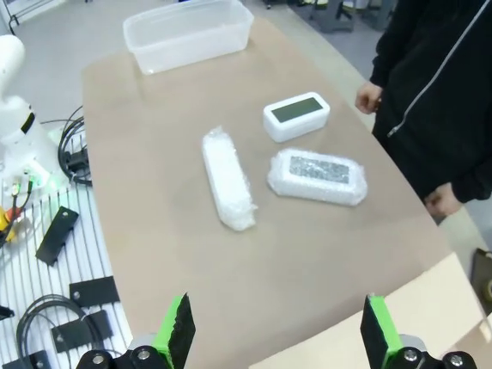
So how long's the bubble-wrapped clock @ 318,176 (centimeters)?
17.6cm
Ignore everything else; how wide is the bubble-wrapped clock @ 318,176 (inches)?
3.2in
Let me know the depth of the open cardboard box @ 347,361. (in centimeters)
34.1cm
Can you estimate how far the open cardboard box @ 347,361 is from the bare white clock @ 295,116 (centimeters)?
46.2cm
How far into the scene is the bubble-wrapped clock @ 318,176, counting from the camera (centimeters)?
53.9cm
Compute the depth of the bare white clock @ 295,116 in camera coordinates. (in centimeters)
60.8cm
